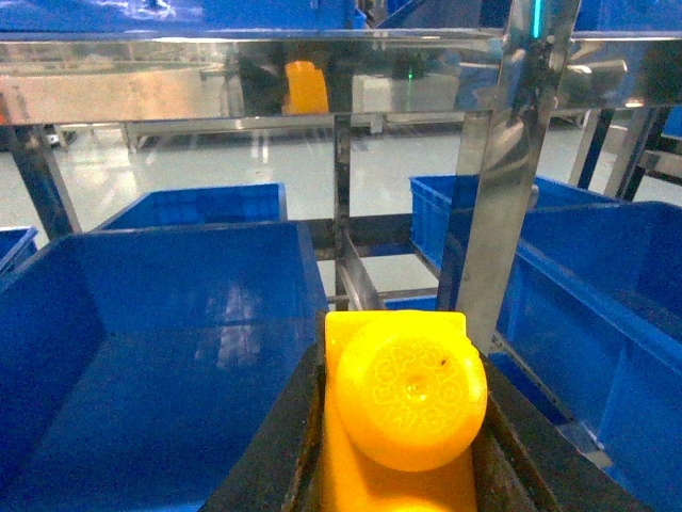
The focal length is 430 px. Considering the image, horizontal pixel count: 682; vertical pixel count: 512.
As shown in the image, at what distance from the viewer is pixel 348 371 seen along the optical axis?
7.1cm

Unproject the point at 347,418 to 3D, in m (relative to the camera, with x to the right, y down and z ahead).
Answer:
(-0.001, 0.025, 0.070)

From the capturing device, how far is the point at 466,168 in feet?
0.899

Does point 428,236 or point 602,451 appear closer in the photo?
point 602,451

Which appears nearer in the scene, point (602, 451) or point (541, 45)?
point (541, 45)

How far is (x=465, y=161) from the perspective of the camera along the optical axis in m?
0.274

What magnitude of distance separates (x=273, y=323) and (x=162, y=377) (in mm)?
180

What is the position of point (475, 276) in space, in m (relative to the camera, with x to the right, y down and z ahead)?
(0.089, 0.008, 0.305)

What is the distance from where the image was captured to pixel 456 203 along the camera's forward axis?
0.294m

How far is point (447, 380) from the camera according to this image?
70 millimetres

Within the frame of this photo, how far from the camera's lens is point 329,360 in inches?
3.20

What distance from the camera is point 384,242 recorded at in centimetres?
115.9

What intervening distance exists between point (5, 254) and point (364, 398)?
1.267 m

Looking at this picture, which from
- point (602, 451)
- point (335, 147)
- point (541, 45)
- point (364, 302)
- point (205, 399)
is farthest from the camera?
point (335, 147)

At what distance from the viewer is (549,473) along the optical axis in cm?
6.2

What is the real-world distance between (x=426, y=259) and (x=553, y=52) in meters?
0.835

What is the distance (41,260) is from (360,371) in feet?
2.013
